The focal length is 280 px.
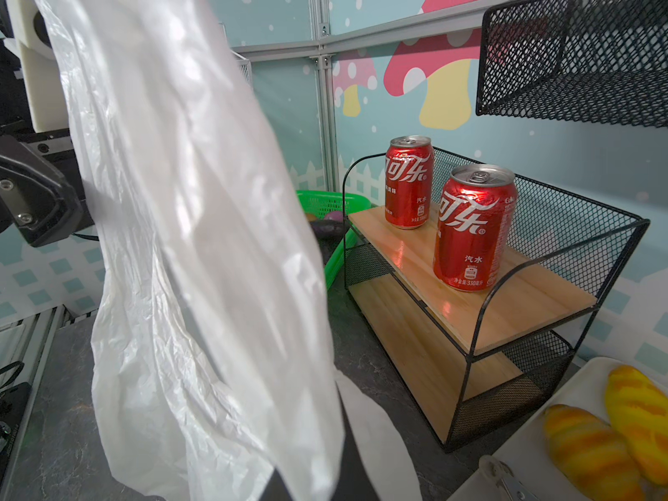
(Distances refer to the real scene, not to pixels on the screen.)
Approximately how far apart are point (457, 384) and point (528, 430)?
0.08 metres

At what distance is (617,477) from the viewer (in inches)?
11.38

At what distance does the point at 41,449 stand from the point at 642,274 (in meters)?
0.81

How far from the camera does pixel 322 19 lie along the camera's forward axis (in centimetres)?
65.2

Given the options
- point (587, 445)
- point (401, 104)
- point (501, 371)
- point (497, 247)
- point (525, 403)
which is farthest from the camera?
point (401, 104)

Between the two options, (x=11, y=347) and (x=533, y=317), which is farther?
(x=11, y=347)

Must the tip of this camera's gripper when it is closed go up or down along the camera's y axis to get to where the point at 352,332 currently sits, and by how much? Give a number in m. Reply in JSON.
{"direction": "down", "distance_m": 0.086}

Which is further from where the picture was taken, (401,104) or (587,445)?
(401,104)

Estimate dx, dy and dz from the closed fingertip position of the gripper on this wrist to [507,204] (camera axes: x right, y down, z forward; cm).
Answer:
(15.9, -8.5, 16.0)

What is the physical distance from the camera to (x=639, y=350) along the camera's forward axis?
396 millimetres

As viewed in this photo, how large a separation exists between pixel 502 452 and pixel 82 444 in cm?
53.7

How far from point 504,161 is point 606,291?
0.770ft

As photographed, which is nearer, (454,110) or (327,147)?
(454,110)

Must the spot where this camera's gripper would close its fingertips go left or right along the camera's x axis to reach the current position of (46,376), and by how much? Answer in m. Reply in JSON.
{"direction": "left", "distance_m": 0.489}

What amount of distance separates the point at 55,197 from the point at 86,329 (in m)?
0.55

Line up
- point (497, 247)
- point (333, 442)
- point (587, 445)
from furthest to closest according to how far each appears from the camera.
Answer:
point (587, 445) → point (497, 247) → point (333, 442)

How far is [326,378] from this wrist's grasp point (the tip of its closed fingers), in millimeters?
26

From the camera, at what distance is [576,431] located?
0.32m

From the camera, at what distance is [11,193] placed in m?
0.16

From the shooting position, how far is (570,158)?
383mm

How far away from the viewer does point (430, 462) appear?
33.8 cm

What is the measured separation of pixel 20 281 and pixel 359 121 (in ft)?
2.69

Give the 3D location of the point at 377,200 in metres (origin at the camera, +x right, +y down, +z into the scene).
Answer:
(0.112, -0.125, 0.744)

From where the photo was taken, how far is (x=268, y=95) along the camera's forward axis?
0.68m

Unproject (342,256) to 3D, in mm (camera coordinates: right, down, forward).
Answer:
(14, 10, 528)

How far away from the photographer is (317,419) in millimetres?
74

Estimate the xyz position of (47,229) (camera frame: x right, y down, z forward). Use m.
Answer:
(-0.182, -0.013, 0.168)
